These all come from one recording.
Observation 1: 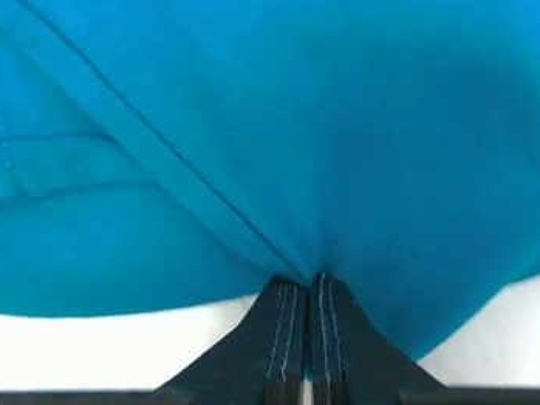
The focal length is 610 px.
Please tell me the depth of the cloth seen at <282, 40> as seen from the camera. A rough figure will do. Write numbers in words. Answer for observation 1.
Thirteen centimetres.

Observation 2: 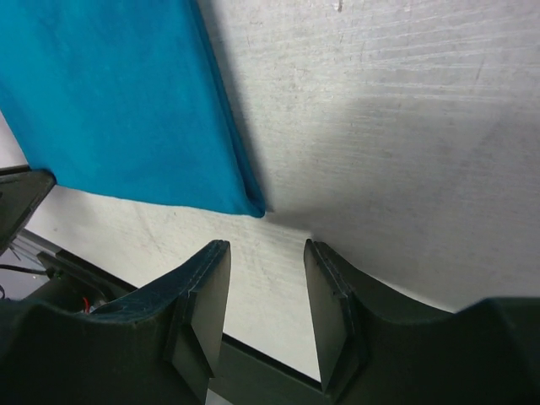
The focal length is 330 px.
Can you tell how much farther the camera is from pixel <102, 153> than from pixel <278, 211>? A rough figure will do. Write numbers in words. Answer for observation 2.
Five centimetres.

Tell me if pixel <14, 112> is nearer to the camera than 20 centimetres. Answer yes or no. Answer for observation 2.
No.

